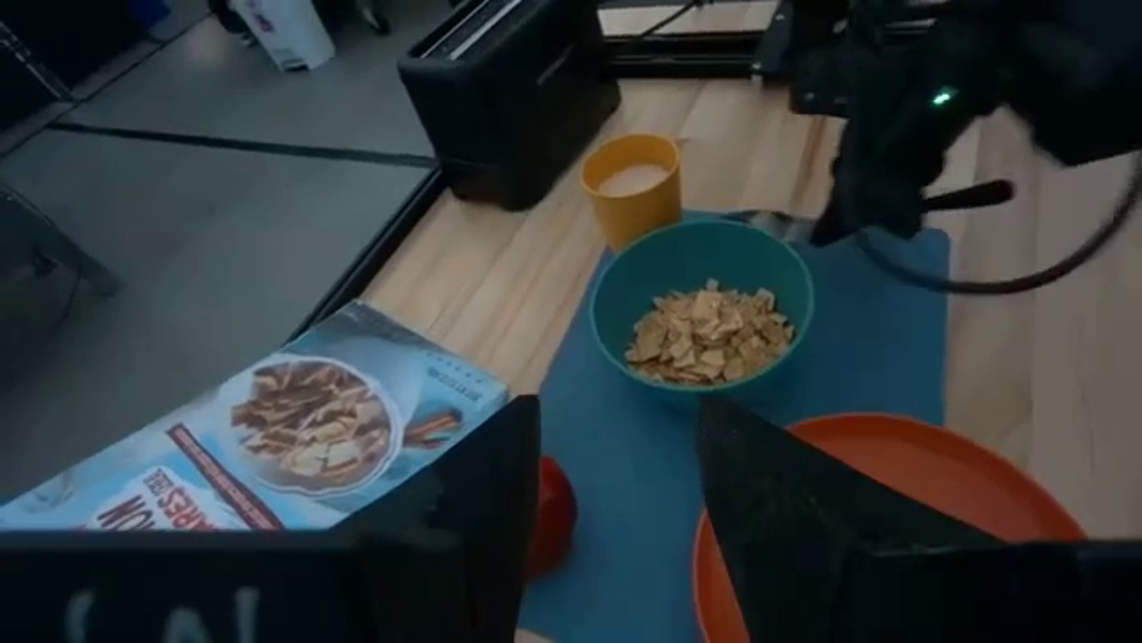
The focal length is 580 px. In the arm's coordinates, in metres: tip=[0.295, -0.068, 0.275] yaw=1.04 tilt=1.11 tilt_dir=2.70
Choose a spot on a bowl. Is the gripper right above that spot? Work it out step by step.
Bowl: pixel (696, 250)
Spot straight below the gripper: below the picture
Error right in the picture ≈ 0.048 m
Error up in the picture ≈ 0.298 m
Picture right, in the arm's axes = (cos(yaw), sin(yaw)) = (cos(1.04), sin(1.04)) = (0.506, 0.862)
Picture up, in the arm's axes = (-sin(yaw), cos(yaw)) = (-0.862, 0.506)
Move = error right · picture right + error up · picture up = 0.048 · (0.506, 0.862) + 0.298 · (-0.862, 0.506) = (-0.233, 0.192) m
New position = tip + move = (0.295, -0.068) + (-0.233, 0.192) = (0.062, 0.124) m
Distance to move = √((-0.233)² + 0.192²) = 0.302 m
Lined up (within 0.02 m)? 0.302 ≥ 0.02, so no
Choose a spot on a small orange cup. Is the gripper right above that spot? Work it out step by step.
Small orange cup: pixel (632, 184)
Spot straight below the gripper: below the picture
Error right in the picture ≈ 0.004 m
Error up in the picture ≈ 0.349 m
Picture right, in the arm's axes = (cos(yaw), sin(yaw)) = (cos(1.04), sin(1.04)) = (0.506, 0.862)
Picture up, in the arm's axes = (-sin(yaw), cos(yaw)) = (-0.862, 0.506)
Move = error right · picture right + error up · picture up = 0.004 · (0.506, 0.862) + 0.349 · (-0.862, 0.506) = (-0.299, 0.180) m
New position = tip + move = (0.295, -0.068) + (-0.299, 0.180) = (-0.004, 0.112) m
Distance to move = √((-0.299)² + 0.180²) = 0.349 m
Lined up (within 0.02 m)? 0.349 ≥ 0.02, so no
